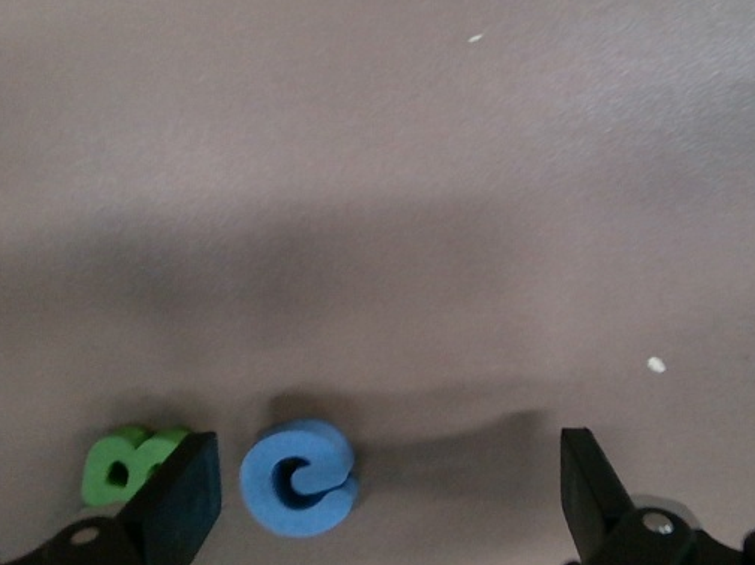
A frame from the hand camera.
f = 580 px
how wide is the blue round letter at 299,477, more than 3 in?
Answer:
no
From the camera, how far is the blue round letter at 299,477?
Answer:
Estimated at 6.3 in.
